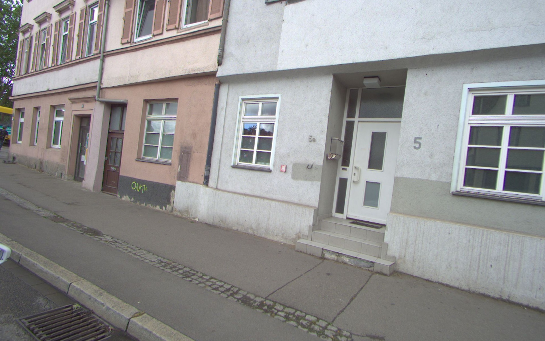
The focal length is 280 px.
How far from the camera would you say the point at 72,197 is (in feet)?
27.4

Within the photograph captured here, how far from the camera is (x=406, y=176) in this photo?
484 centimetres

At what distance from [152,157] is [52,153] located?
270 inches

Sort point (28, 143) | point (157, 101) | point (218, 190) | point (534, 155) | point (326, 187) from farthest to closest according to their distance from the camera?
1. point (28, 143)
2. point (157, 101)
3. point (218, 190)
4. point (326, 187)
5. point (534, 155)

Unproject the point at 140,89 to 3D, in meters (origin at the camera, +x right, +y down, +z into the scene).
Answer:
(-4.17, -2.67, 8.78)

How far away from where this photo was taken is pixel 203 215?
7.10 m

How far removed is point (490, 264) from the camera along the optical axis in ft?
13.1

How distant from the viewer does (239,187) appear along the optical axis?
673 cm

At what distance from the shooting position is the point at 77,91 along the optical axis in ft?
35.7

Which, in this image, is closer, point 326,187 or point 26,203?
point 326,187

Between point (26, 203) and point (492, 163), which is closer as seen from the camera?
point (492, 163)

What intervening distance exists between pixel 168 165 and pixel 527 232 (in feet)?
25.5

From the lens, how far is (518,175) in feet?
13.5

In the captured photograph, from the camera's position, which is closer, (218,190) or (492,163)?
(492,163)

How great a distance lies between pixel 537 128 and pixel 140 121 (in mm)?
9277

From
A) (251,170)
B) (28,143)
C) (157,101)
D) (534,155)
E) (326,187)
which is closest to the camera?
(534,155)

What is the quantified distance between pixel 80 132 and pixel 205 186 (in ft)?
24.7

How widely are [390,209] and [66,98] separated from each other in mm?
12871

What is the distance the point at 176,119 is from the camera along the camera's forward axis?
8134mm

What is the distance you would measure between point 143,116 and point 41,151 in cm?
774

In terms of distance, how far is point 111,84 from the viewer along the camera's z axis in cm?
950

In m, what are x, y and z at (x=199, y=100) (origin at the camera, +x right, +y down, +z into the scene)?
(-1.96, -1.99, 7.44)

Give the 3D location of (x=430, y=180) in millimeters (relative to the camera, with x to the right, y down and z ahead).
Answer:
(2599, 36, 4640)
